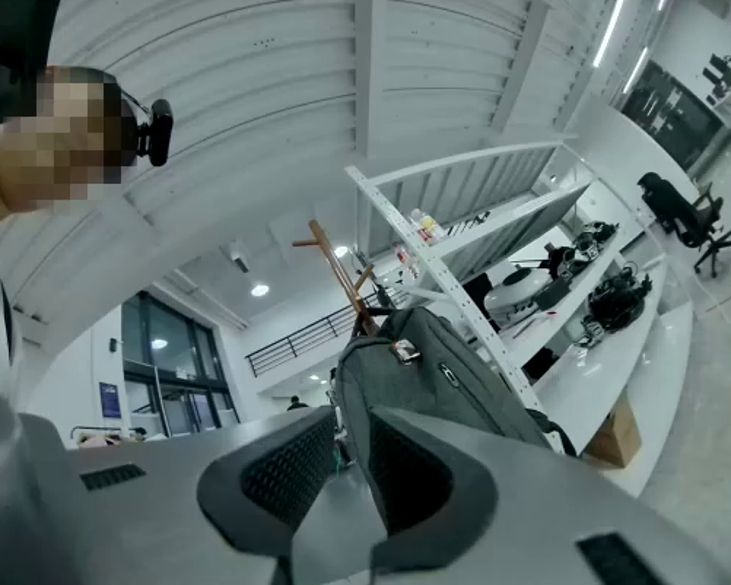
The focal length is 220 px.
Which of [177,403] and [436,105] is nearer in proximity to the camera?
[436,105]

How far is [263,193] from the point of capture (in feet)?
5.14

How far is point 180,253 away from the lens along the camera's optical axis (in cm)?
142.5

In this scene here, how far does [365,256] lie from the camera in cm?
138.1

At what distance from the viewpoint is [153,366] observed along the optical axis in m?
2.82

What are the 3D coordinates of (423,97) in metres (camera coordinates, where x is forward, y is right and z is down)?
(1.620, 0.558, -1.800)

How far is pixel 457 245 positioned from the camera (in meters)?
0.74

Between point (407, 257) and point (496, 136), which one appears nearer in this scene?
point (407, 257)

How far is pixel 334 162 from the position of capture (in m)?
1.81

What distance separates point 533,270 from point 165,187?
2460 millimetres

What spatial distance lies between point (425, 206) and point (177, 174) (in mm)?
1725

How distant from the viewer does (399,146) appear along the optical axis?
199.2cm

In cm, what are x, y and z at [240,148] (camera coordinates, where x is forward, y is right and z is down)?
(129.1, -89.6, -105.5)

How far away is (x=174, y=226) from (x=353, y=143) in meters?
1.67

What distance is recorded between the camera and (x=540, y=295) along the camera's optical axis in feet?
2.68

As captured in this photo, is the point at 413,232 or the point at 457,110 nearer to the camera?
the point at 413,232

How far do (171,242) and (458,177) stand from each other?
2.08 meters

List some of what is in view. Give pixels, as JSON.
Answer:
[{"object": "backpack", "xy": [448, 368]}]
